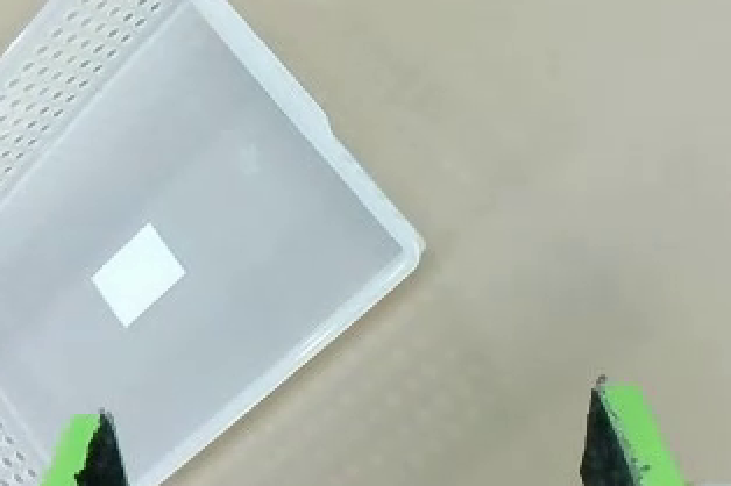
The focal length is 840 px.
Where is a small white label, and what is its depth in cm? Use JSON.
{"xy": [143, 270], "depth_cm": 45.0}
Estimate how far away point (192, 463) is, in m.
0.43
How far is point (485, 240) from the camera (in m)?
0.39
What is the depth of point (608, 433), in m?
0.12
